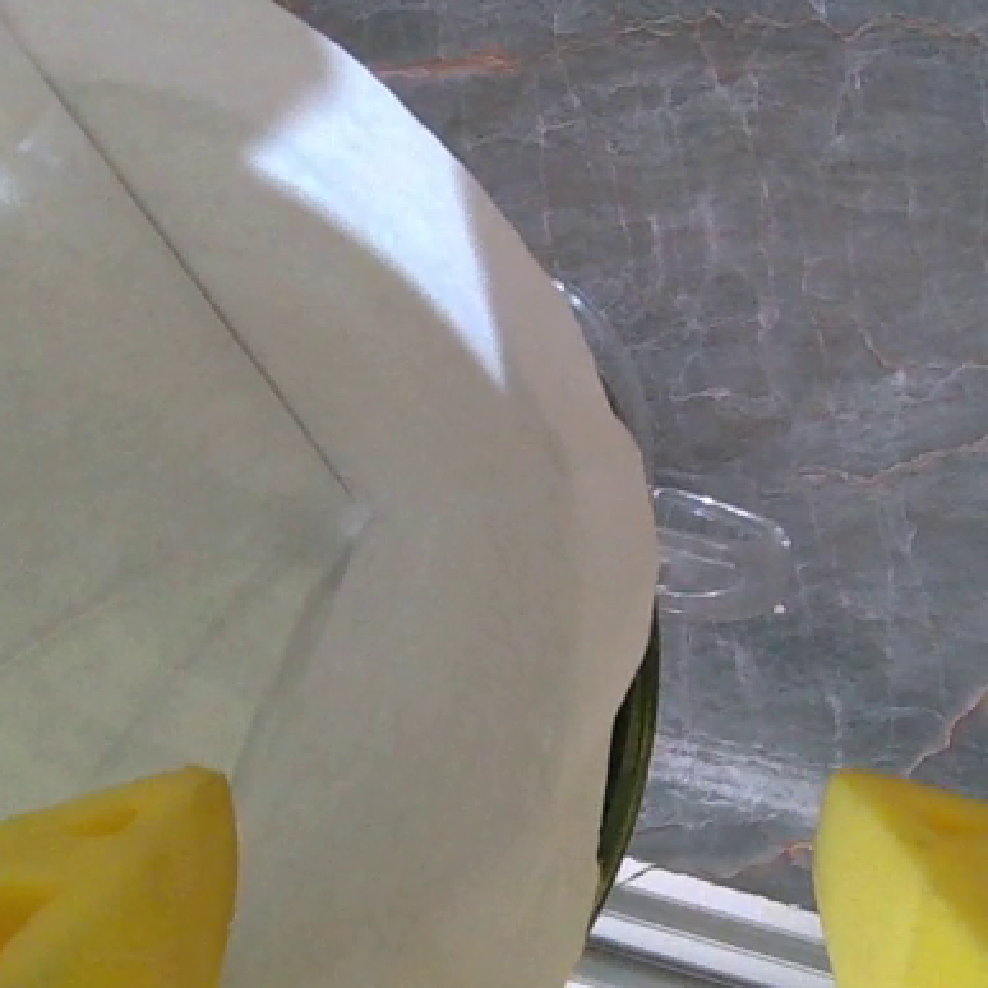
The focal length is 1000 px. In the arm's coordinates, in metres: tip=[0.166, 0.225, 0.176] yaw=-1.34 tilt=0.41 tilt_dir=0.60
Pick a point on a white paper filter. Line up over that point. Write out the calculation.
White paper filter: at (21, 274)
Where the gripper would land: (623, 533)
Offset right in the picture ≈ -0.046 m
Offset up in the picture ≈ 0.051 m
Picture right, in the arm's axes = (cos(yaw), sin(yaw)) = (cos(-1.34), sin(-1.34)) = (0.229, -0.973)
Picture up, in the arm's axes = (-sin(yaw), cos(yaw)) = (0.973, 0.229)
Move = offset right × picture right + offset up × picture up = -0.046 × (0.229, -0.973) + 0.051 × (0.973, 0.229) = (0.039, 0.056) m
New position = tip + move = (0.166, 0.225) + (0.039, 0.056) = (0.205, 0.281) m
Distance to move = √(0.039² + 0.056²) = 0.068 m
Lined up already (within 0.02 m)? 0.068 ≥ 0.02, so no
